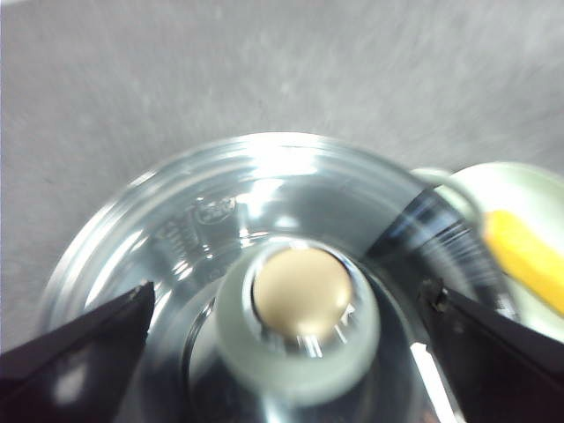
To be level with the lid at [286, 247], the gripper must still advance 3.1 centimetres.
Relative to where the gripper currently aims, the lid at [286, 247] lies 0.1 centimetres to the left and 0.2 centimetres up.
